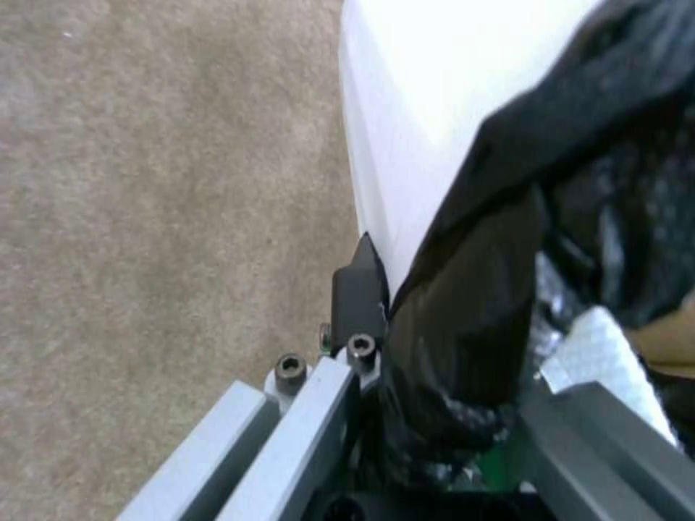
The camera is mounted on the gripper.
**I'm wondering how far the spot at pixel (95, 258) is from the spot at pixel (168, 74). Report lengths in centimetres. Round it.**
15

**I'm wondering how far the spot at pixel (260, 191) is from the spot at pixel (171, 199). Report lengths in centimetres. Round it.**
9

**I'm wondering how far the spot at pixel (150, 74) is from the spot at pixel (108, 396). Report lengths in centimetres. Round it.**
22

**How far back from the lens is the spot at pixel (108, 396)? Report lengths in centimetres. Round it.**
29

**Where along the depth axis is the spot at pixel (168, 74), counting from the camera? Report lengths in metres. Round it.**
0.35

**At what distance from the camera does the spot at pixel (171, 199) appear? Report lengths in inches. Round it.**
13

